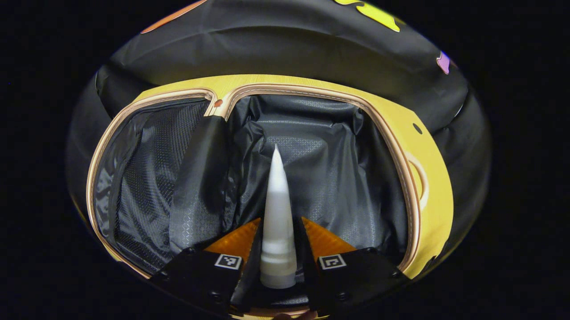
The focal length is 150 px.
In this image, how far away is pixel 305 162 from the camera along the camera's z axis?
0.618ft

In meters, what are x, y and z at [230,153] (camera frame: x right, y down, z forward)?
(-0.061, -0.010, 0.148)

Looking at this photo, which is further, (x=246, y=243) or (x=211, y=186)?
(x=211, y=186)

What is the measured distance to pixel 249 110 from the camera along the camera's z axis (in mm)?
183

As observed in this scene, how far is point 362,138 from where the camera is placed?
0.661ft

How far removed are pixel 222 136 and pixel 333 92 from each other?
0.560 feet

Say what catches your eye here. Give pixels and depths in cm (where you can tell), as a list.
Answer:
- suitcase [403,146]
- white skin care tube [277,209]: 13.0 cm

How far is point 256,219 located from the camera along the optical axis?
0.132 meters

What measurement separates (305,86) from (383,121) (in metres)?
0.127

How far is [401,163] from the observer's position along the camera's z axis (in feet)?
0.423

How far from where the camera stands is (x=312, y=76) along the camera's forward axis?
0.286 metres

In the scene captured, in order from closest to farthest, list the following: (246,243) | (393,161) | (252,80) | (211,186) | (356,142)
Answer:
(246,243), (211,186), (393,161), (356,142), (252,80)

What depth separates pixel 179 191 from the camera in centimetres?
8.6

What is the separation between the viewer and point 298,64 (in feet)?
0.815

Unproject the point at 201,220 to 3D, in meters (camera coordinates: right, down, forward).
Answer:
(-0.066, 0.054, 0.089)

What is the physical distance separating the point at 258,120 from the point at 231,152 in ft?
0.267

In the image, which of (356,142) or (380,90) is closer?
(356,142)
